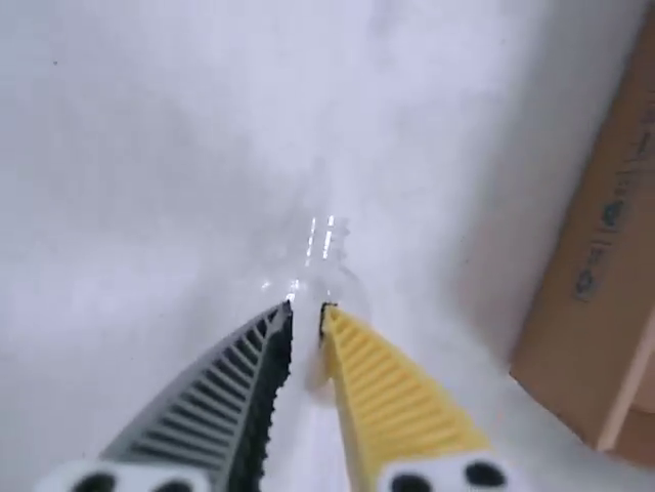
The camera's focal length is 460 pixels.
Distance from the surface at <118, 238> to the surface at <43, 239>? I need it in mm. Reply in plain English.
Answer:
As the crow flies, the surface at <43, 239> to the surface at <118, 238> is 24mm.
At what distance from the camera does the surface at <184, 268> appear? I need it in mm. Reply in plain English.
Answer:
Seen from the camera, the surface at <184, 268> lies at a depth of 158mm.
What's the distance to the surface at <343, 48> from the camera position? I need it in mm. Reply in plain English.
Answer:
The distance from the camera to the surface at <343, 48> is 154mm.
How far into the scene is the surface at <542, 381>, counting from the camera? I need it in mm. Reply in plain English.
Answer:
The surface at <542, 381> appears at a camera distance of 149mm.
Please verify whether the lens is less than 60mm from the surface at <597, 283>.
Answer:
No.
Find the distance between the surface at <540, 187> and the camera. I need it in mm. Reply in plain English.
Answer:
The surface at <540, 187> appears at a camera distance of 164mm.
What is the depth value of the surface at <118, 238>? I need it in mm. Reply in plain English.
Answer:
The z-distance from the camera to the surface at <118, 238> is 155mm.
